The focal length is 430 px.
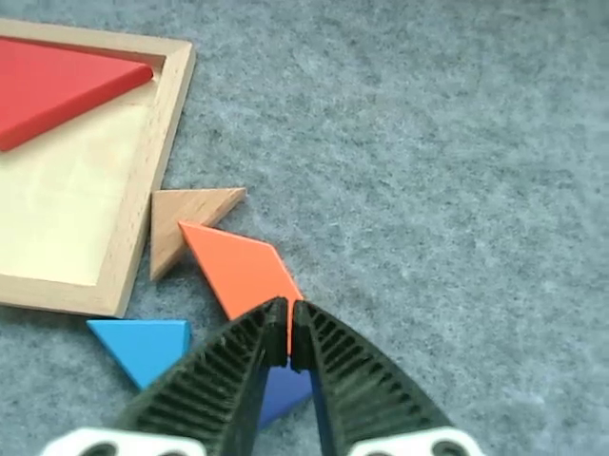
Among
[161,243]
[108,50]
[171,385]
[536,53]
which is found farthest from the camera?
[536,53]

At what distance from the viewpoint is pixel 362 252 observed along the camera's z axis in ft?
0.551

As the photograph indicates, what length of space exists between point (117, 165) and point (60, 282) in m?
0.051

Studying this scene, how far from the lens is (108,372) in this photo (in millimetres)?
147

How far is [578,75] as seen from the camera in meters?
0.206

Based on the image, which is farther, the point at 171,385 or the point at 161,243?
the point at 161,243

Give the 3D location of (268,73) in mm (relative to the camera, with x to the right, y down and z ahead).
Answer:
(-22, -71, 197)

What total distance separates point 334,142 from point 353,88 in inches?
1.18

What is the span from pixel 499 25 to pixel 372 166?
0.350 ft

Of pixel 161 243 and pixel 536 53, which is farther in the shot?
pixel 536 53

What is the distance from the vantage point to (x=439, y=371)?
153 millimetres

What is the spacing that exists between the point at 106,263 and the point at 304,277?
7.1cm

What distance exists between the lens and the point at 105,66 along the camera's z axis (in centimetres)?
18.1

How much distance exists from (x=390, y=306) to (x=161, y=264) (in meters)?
0.085

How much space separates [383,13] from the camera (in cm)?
21.4

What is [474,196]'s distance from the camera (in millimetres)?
180

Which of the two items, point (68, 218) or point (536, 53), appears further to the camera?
point (536, 53)

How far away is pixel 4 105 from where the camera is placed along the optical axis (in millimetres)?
171

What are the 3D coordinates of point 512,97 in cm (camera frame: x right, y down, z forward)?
(9.1, -6.1, 19.9)

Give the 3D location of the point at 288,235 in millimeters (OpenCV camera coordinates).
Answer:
(-11, 3, 169)

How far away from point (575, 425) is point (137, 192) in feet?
0.585

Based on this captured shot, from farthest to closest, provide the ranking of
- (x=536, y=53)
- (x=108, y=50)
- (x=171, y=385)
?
(x=536, y=53)
(x=108, y=50)
(x=171, y=385)

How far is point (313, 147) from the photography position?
184 mm
